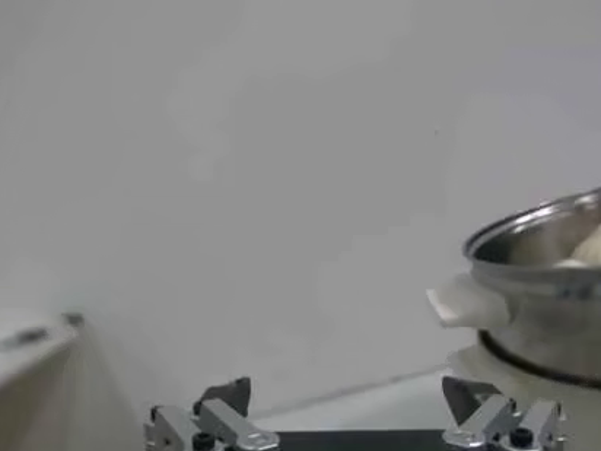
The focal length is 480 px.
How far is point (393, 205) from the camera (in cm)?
64.7
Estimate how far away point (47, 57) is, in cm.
61.3
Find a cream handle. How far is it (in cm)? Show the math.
Location: (468, 307)
Opposite edges: (439, 322), (495, 292)
Size in the image = √((495 - 439)² + (322 - 292)²) = 64 px
Physical size ≈ 4.2 cm
Depth = focal length × physical size / size in the image = 480 × 4.2 / 64 = 31.5 cm
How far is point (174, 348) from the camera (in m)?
0.689
